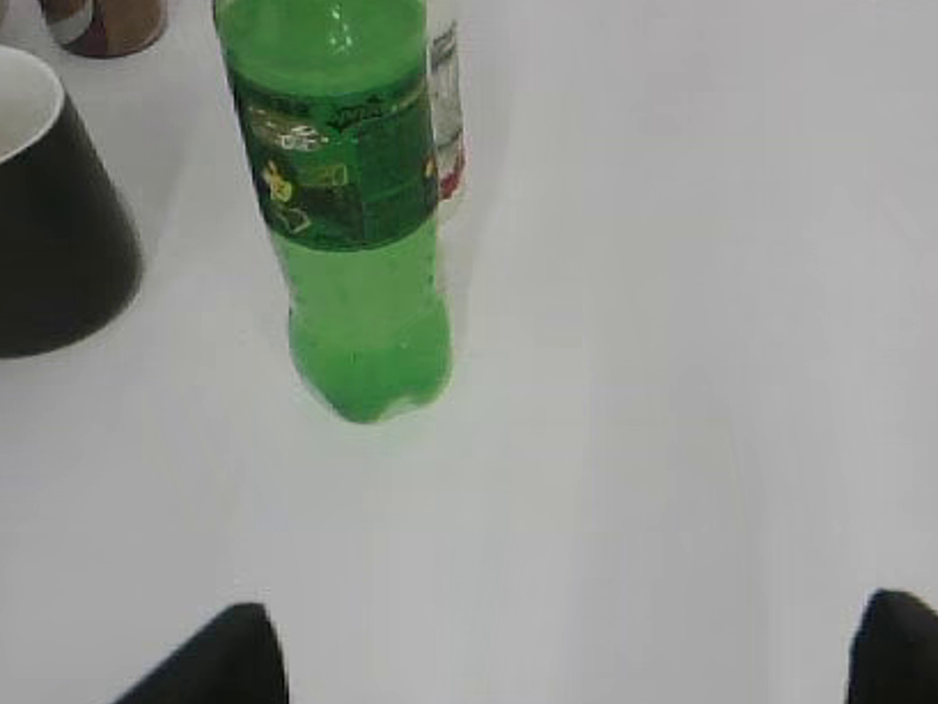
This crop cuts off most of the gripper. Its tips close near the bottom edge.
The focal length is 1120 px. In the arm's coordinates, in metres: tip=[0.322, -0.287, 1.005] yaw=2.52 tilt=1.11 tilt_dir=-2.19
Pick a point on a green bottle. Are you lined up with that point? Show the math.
Green bottle: at (319, 24)
Going straight down, the gripper lands: below the image
Error right in the image ≈ -0.063 m
Error up in the image ≈ 0.219 m
Image right, in the arm's axes = (cos(yaw), sin(yaw)) = (cos(2.52), sin(2.52)) = (-0.813, 0.582)
Image up, in the arm's axes = (-sin(yaw), cos(yaw)) = (-0.582, -0.813)
Move = error right · image right + error up · image up = -0.063 · (-0.813, 0.582) + 0.219 · (-0.582, -0.813) = (-0.076, -0.215) m
Goal = tip + move = (0.322, -0.287) + (-0.076, -0.215) = (0.246, -0.502) m
Distance to move = √((-0.076)² + (-0.215)²) = 0.228 m
Lined up (within 0.02 m)? 0.228 ≥ 0.02, so no
